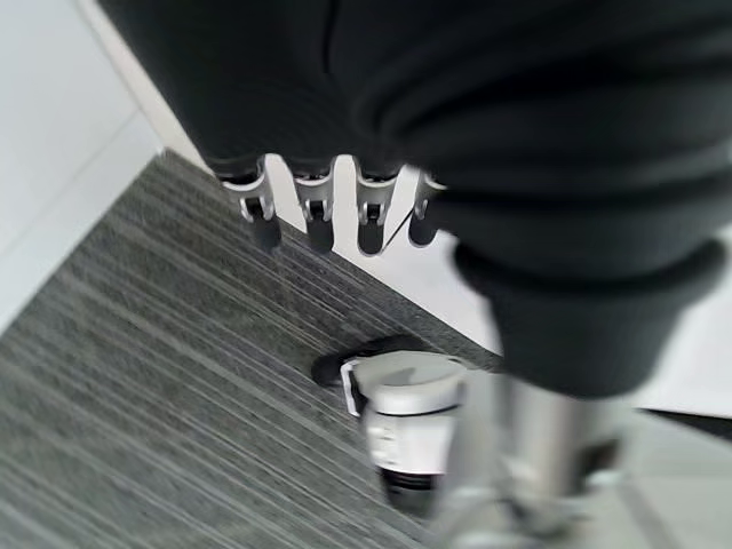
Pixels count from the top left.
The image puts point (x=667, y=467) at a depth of 16 cm.
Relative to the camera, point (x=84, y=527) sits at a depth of 53 cm.
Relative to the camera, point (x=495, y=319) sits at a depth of 9 cm.
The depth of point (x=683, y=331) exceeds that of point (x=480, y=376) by 8 cm.
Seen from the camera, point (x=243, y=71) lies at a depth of 6 cm.
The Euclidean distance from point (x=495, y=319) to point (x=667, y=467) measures 15 cm.
